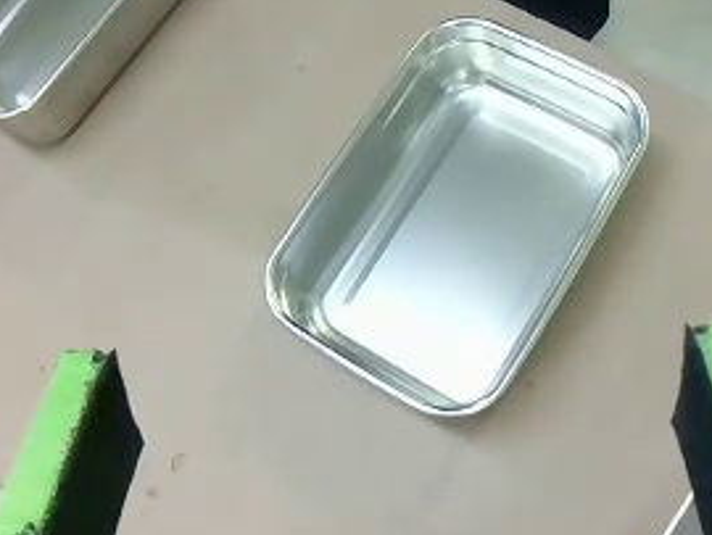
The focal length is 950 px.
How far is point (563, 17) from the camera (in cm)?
133.2
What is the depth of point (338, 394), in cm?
46.6
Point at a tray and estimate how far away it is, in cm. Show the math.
Location: (431, 256)
Edges: (360, 372), (553, 51)
Size in pixels = sqrt((553 - 360)^2 + (372 - 51)^2) = 375 px
Physical size: about 18.7 cm
Depth = focal length * physical size / size in pixels = 950 * 18.7 / 375 = 47.4 cm
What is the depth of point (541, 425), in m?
0.444
